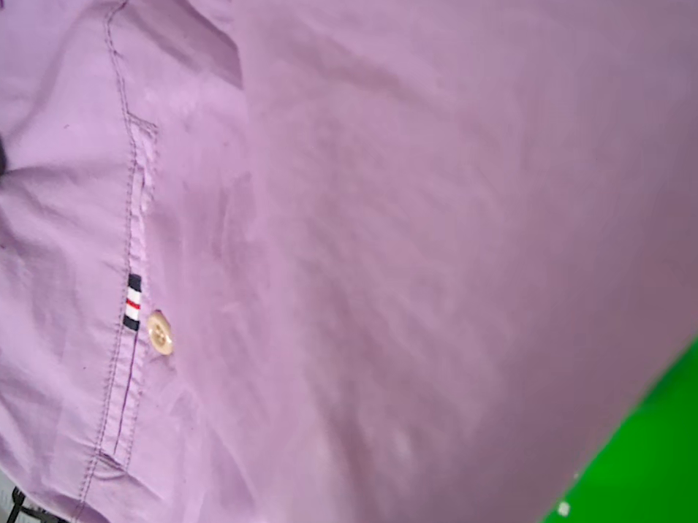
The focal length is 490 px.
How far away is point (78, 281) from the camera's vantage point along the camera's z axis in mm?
184

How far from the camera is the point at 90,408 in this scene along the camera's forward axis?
18.6cm

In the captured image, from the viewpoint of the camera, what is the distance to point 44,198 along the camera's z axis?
18.2cm

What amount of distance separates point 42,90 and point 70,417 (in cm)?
11.2

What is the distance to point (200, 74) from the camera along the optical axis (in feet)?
0.485

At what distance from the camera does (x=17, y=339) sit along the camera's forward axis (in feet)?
0.637

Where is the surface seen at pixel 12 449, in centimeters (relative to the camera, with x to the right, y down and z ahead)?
(-13.7, 7.1, 20.3)

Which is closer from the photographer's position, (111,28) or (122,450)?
(111,28)

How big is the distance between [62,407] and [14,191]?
7.9 cm

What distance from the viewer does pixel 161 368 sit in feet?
0.573

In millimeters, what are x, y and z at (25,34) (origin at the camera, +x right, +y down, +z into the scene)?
(-111, -73, 169)

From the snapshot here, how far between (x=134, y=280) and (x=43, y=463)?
3.31 inches

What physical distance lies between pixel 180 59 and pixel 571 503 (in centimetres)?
20.9

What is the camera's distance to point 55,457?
0.194 metres

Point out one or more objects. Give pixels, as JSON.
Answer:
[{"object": "cloth", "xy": [346, 161]}]

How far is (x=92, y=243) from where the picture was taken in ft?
0.587
